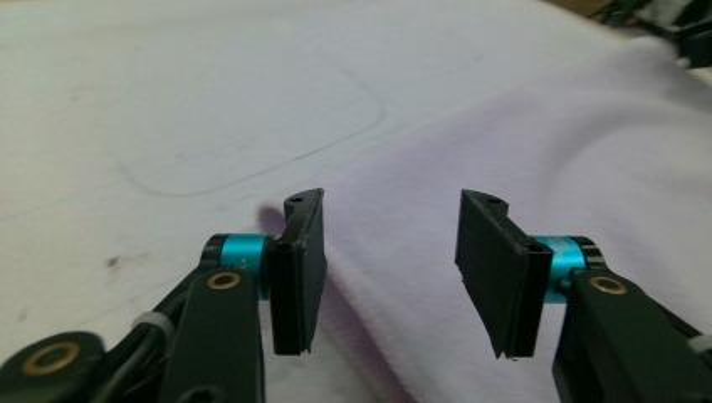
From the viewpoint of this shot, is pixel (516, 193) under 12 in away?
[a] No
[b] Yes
b
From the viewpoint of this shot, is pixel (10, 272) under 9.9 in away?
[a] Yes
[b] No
a
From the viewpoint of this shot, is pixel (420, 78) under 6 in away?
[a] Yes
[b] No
b
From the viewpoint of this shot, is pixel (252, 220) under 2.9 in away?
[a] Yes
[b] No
b
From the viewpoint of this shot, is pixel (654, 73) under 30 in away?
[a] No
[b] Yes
b
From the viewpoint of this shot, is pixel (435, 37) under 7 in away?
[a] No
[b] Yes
a
